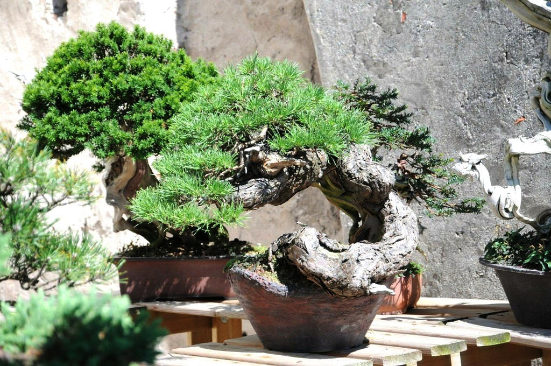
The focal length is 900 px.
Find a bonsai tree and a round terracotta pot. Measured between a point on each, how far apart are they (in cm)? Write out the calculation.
Bonsai tree: at (280, 163), depth ≈ 160.5 cm
Round terracotta pot: at (302, 314), depth ≈ 158.5 cm
Offset across the image ≈ 26.9 cm
Depth offset = 160.5 - 158.5 = 2.0 cm
Total distance = √(offset across the image² + depth offset²) = √(26.9² + 2.0²) = 27.0 cm
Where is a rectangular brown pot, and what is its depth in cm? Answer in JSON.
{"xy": [174, 278], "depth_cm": 213.7}
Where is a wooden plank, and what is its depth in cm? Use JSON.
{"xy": [444, 332], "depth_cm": 171.4}
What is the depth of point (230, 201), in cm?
157.2
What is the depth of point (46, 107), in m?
2.024
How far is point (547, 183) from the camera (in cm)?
222.6
